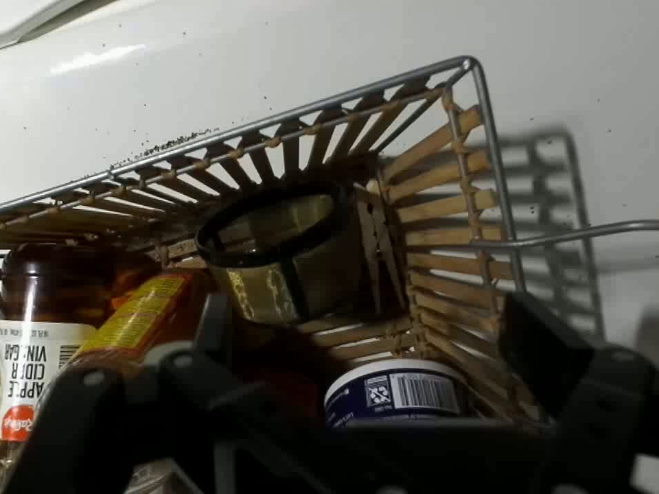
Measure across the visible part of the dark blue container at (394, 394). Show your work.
True size: about 7.6 cm
Edge pixels: (325, 396), (464, 384)
Apparent size = sqrt((464 - 325)^2 + (396 - 384)^2) = 140 px
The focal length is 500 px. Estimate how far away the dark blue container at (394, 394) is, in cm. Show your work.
Depth = focal length * true size / apparent size = 500 * 7.6 / 140 = 27.1 cm
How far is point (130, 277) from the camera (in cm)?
33.1
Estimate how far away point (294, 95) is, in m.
0.311
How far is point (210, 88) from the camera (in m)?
0.315
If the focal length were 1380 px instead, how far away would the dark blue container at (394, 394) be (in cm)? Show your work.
Depth = focal length * true size / apparent size = 1380 * 7.6 / 140 = 74.9 cm
